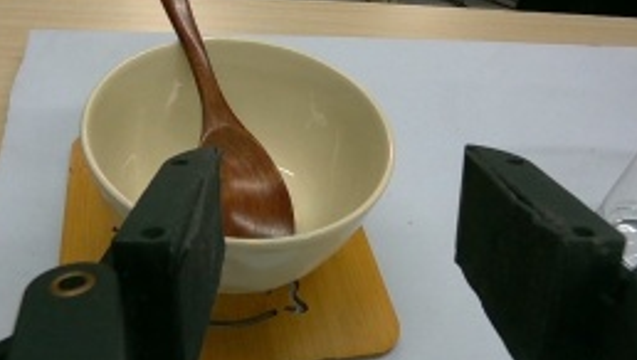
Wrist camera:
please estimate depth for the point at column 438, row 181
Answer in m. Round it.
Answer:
Around 0.31 metres.
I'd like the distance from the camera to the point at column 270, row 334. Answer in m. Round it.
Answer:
Around 0.22 metres.
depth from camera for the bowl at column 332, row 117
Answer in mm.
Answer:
Around 252 millimetres.
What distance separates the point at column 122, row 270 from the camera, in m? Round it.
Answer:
Around 0.07 metres.
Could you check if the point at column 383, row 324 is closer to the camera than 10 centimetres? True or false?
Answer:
False.
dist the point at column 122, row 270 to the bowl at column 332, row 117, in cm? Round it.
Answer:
Around 19 centimetres.
